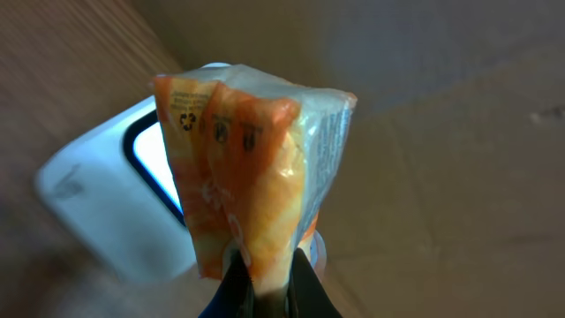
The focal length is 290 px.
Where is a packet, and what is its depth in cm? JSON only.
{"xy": [253, 127], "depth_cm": 6.8}
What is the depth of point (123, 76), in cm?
22.0
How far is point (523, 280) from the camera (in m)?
0.243
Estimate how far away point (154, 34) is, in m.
0.251
